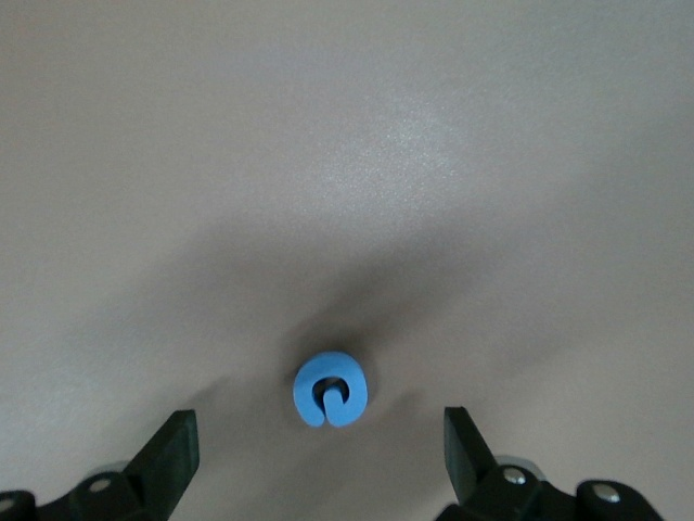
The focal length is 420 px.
- Let me know the depth of the spot at pixel (382, 371). In cm, please.
- 18.4 centimeters
- From the viewpoint of this shot, is the spot at pixel (116, 61) under 8 centimeters away?
- no
- Tell me if the spot at pixel (184, 229) is nearer to the camera than 8 centimeters.
- no
